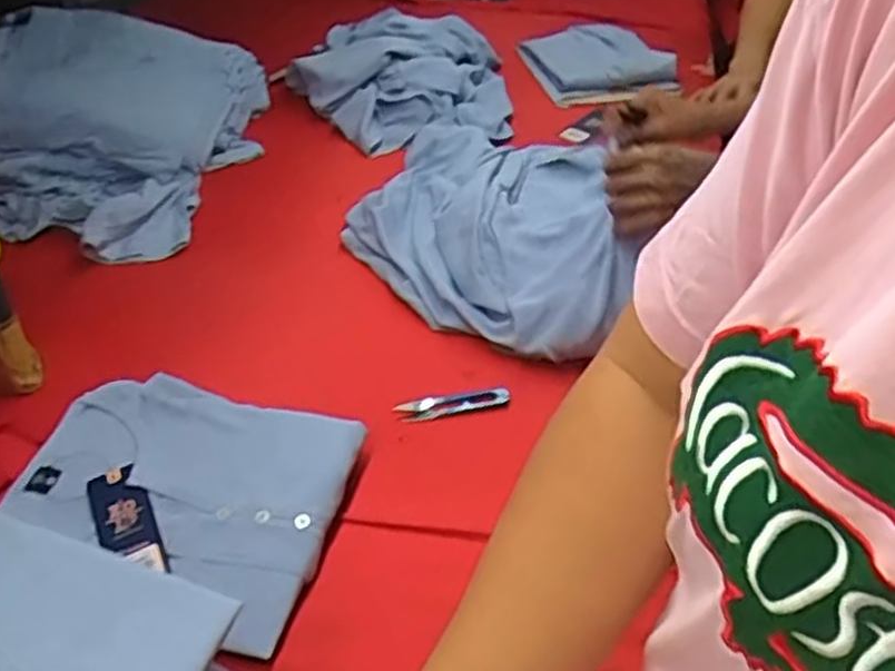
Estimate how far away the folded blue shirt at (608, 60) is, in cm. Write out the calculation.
Edges: (529, 69), (676, 55)
Physical size ≈ 25.4 cm
Apparent size = √((676 − 529)² + (69 − 55)²) = 148 px
Focal length ≈ 840 px
Depth = focal length × physical size / apparent size = 840 × 25.4 / 148 = 144.2 cm
